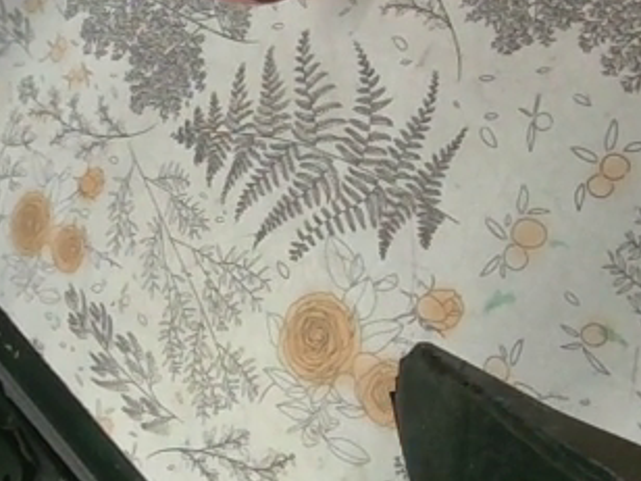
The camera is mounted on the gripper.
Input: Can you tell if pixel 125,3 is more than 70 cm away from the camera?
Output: no
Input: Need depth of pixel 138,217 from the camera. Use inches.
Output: The depth is 18.4 in.
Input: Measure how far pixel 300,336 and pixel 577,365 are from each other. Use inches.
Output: Straight line: 4.6 in.
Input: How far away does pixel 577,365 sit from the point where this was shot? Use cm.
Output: I'd estimate 33.4 cm.
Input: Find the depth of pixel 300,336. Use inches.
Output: 15.7 in from the camera.
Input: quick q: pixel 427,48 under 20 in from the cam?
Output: yes
